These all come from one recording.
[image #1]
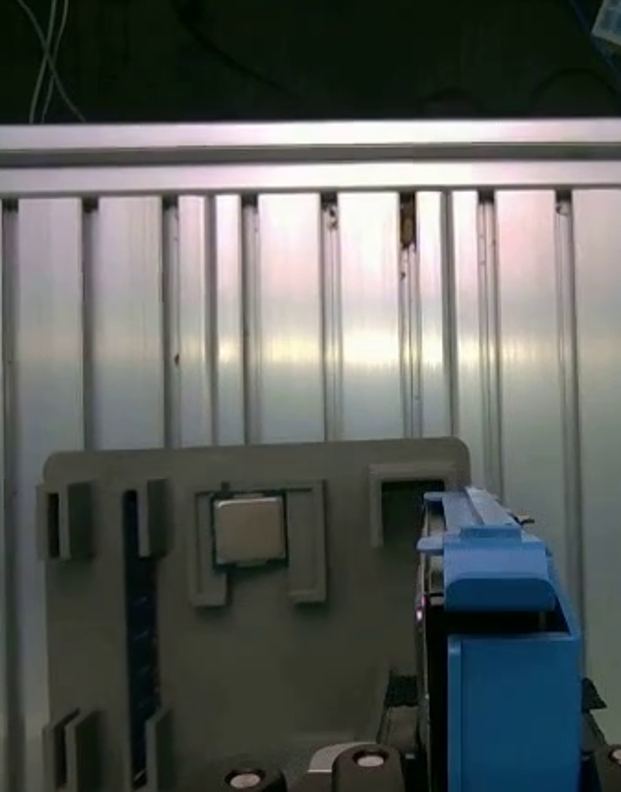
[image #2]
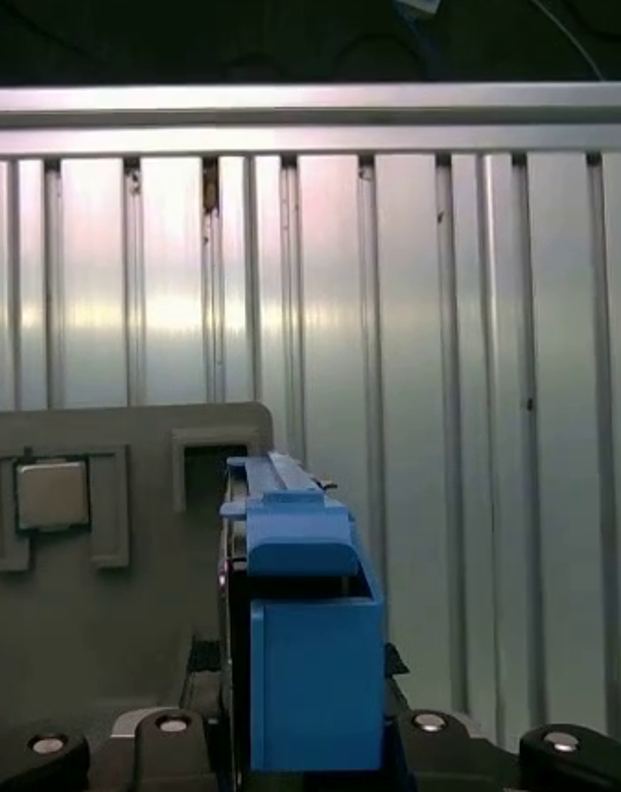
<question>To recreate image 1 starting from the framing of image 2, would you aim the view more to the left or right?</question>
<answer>Left.</answer>
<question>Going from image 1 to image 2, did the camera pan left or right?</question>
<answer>Right.</answer>
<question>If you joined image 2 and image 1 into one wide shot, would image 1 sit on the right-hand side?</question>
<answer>No.</answer>
